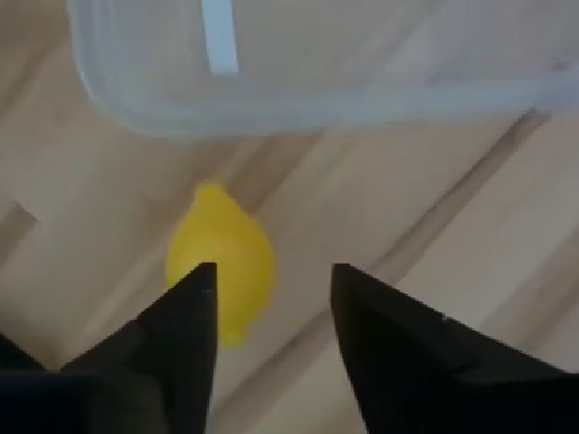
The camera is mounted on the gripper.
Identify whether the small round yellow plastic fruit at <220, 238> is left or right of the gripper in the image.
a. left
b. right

a

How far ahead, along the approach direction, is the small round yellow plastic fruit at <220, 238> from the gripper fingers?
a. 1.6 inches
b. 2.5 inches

b

